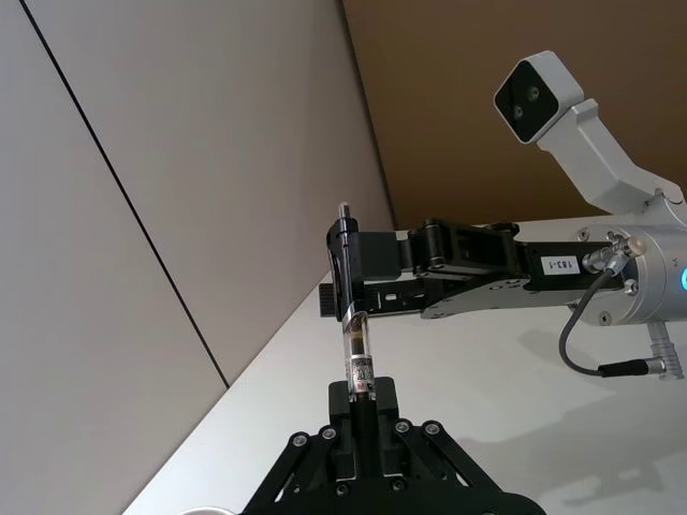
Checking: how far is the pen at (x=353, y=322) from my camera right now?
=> Approximately 0.179 m.
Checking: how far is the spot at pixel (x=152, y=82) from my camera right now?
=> Approximately 0.453 m.
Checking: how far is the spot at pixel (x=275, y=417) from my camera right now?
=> Approximately 0.463 m.
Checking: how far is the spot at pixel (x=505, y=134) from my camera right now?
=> Approximately 0.761 m.
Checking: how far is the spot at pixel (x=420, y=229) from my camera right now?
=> Approximately 0.163 m.
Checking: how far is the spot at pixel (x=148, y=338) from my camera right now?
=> Approximately 0.441 m.
